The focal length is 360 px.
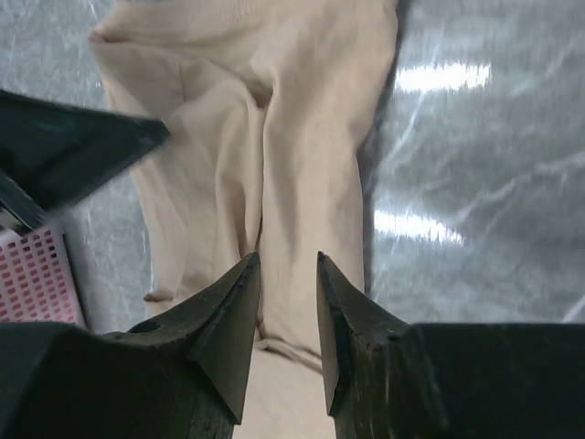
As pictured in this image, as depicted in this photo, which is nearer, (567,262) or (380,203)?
(567,262)

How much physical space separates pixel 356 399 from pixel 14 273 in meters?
0.50

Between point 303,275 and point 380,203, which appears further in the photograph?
point 303,275

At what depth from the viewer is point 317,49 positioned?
16.8 centimetres

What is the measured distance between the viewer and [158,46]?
262 millimetres

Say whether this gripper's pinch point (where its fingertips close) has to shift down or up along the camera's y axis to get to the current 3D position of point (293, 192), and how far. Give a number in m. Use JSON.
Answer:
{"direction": "up", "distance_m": 0.033}

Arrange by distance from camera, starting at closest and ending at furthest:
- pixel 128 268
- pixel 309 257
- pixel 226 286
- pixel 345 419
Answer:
1. pixel 345 419
2. pixel 226 286
3. pixel 309 257
4. pixel 128 268

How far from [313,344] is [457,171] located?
0.498 feet

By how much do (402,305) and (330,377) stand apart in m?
0.12

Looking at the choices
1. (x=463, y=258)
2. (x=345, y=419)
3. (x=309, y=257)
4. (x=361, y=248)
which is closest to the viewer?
(x=345, y=419)

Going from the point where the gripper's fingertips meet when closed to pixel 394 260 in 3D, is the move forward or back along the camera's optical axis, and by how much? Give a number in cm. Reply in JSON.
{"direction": "forward", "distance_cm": 4.6}

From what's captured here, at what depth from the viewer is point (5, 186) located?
169 mm

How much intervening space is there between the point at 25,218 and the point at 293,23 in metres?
0.16

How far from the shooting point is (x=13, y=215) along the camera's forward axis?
17.2 cm

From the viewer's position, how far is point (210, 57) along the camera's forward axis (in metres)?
0.23

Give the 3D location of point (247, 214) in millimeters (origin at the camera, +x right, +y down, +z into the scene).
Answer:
(-35, -2, 238)

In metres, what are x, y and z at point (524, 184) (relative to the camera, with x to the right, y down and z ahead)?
(0.094, -0.014, 0.150)

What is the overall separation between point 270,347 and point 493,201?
0.18m

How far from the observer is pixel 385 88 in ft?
0.57

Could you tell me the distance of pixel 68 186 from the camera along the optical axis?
7.48 inches

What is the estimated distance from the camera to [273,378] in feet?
0.89

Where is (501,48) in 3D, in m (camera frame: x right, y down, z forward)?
(0.080, -0.067, 0.141)

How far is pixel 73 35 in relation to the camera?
0.33 metres

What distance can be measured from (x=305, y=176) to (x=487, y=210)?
9.3 centimetres

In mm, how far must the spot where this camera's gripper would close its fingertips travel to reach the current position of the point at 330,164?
62

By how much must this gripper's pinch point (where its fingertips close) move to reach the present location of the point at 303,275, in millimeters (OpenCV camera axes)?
(7, 19, 85)

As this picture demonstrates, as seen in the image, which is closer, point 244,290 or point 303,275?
point 244,290
